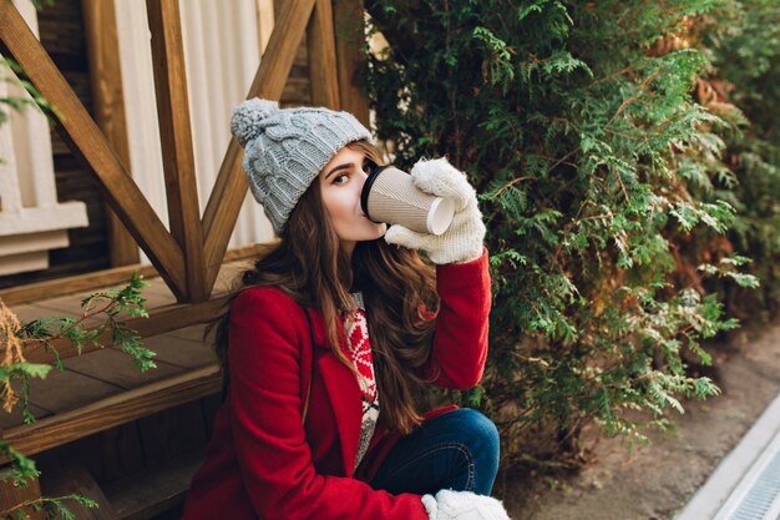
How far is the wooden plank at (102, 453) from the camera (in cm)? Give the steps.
Edge pixels: (71, 453), (139, 428)
Physical size ≈ 21.4 cm
Apparent size = √((139 - 71)² + (453 - 428)²) = 72 px
Focal length ≈ 750 px
Distance = focal length × physical size / apparent size = 750 × 21.4 / 72 = 222.9 cm
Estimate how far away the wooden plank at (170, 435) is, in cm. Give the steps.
Edge pixels: (139, 442), (210, 422)
Physical size ≈ 23.3 cm
Apparent size = √((210 - 139)² + (442 - 422)²) = 74 px
Distance = focal length × physical size / apparent size = 750 × 23.3 / 74 = 236.1 cm
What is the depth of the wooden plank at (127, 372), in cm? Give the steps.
Edge pixels: (67, 365), (182, 370)
Physical size ≈ 37.6 cm
Apparent size = √((182 - 67)² + (370 - 365)²) = 115 px
Distance = focal length × physical size / apparent size = 750 × 37.6 / 115 = 245.2 cm
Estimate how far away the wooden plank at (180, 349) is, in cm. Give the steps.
Edge pixels: (156, 359), (211, 345)
Physical size ≈ 20.1 cm
Apparent size = √((211 - 156)² + (359 - 345)²) = 57 px
Distance = focal length × physical size / apparent size = 750 × 20.1 / 57 = 264.5 cm
